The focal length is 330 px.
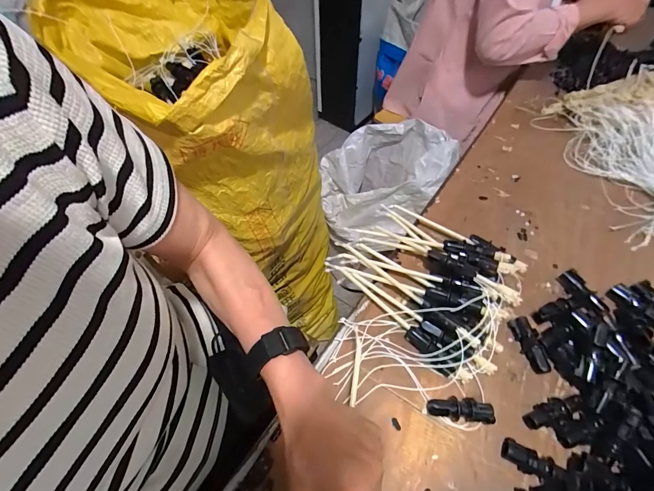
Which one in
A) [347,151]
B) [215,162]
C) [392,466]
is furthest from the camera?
[347,151]

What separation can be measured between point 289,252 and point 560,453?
0.556m

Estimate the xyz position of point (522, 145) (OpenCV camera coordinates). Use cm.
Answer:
(36.8, -18.9, 62.8)

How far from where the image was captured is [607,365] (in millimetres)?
359

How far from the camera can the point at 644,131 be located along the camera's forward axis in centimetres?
55.4

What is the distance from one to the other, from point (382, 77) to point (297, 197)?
36.09 inches

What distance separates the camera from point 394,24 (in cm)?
122.5

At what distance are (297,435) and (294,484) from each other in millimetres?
34

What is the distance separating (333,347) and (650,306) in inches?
15.73

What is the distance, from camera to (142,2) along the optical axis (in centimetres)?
55.3

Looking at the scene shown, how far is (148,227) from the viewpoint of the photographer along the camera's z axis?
25.3cm

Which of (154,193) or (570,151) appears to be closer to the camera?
(154,193)

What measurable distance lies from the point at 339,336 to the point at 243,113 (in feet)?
0.980

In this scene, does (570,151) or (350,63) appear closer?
(570,151)

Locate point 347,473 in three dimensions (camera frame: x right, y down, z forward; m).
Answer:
(0.016, 0.173, 0.254)

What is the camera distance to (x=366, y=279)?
0.446 m

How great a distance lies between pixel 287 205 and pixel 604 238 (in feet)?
1.687

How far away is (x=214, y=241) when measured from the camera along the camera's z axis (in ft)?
1.075

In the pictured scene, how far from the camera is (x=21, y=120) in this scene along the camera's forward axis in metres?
0.160

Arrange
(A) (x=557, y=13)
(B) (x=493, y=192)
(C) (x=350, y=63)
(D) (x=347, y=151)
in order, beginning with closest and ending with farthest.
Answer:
(B) (x=493, y=192) < (A) (x=557, y=13) < (D) (x=347, y=151) < (C) (x=350, y=63)

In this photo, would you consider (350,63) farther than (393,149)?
Yes

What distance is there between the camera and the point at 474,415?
0.354 metres

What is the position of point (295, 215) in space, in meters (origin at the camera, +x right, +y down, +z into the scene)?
(-0.065, -0.062, 0.682)
